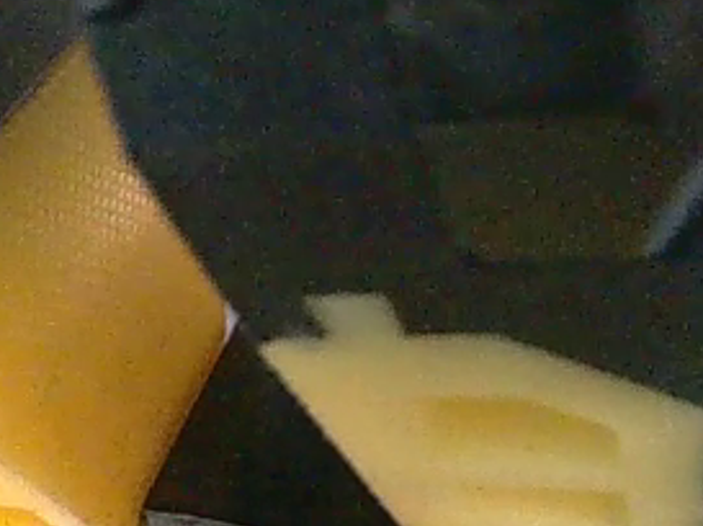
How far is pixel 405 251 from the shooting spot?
0.116 ft

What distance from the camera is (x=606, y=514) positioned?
5.9cm

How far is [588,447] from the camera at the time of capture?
0.050 m

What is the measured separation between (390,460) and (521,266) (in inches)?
0.90

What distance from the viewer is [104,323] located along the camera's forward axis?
8.1 cm

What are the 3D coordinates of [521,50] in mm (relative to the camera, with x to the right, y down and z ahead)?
(4, -6, 28)

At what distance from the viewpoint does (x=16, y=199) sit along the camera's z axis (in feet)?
0.231

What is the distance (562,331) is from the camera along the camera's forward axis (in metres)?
0.039

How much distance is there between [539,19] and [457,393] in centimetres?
2.2

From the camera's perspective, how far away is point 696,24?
2.7cm

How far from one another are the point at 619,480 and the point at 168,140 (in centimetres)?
3.3

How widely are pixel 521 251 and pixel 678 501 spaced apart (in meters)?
0.026

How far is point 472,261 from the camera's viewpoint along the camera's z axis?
3.5 cm

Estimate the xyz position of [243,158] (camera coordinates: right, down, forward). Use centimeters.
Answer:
(-0.4, -0.3, 3.2)

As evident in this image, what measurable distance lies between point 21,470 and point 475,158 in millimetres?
52

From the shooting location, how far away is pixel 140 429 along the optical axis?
3.40 inches

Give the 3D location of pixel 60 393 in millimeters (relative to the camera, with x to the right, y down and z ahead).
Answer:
(-22, 10, 75)
